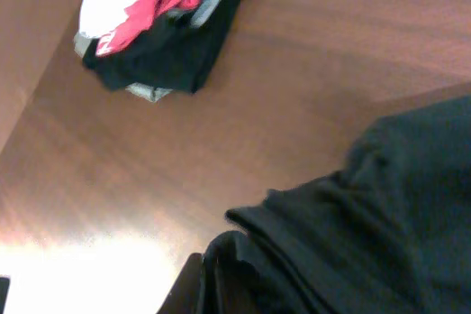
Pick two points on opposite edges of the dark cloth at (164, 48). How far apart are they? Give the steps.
Actual size ≈ 10.2 cm
Edge pixels: (157, 17), (175, 89)
Size in the image = √((175 - 157)² + (89 - 17)²) = 74 px
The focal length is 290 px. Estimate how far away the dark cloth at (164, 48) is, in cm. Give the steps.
Depth = focal length · actual size / size in the image = 290 · 10.2 / 74 = 40.0 cm
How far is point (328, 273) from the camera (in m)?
0.28
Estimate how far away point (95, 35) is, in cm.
47.3
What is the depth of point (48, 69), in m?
0.68
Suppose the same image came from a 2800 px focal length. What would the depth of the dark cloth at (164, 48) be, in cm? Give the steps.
Depth = focal length · actual size / size in the image = 2800 · 10.2 / 74 = 385.9 cm
